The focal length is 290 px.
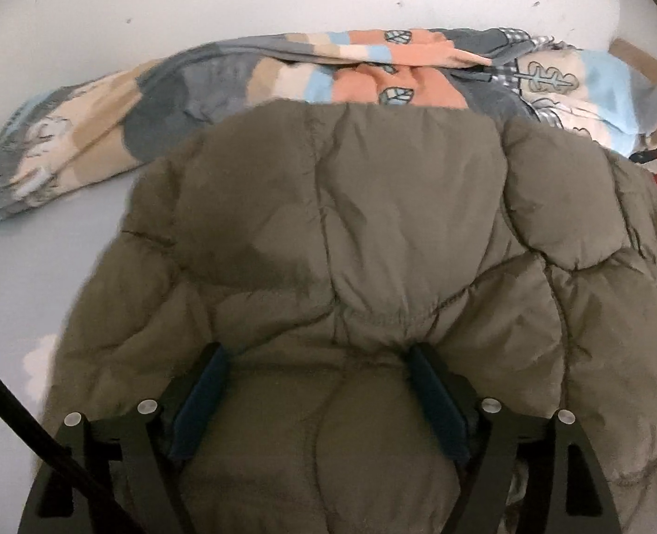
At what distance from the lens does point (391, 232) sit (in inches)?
4.07

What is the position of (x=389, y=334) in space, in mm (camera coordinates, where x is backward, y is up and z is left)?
(-107, -26, -23)

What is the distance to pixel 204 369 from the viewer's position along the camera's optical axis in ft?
0.28

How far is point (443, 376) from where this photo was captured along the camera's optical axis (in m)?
0.08

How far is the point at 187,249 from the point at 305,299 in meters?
0.06

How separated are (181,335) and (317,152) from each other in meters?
0.09

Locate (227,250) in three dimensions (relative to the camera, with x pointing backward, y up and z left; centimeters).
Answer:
(-10.8, 0.7, 4.0)

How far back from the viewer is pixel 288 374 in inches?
4.04

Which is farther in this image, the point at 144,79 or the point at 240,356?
the point at 144,79

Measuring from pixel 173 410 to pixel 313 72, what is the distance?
339 mm

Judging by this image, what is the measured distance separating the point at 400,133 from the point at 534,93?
402 mm

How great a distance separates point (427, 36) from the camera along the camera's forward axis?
33.7 centimetres

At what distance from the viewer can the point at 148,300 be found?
0.346ft

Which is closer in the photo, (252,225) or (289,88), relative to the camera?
(252,225)

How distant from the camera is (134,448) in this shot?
0.156ft

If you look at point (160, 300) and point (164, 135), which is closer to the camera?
point (160, 300)

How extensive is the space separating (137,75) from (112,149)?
0.357 feet

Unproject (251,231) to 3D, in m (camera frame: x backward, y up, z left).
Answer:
(-0.105, 0.014, 0.029)

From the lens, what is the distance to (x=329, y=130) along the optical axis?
4.20 inches

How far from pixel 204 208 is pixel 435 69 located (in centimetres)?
36.9

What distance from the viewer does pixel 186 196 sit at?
11.3 cm
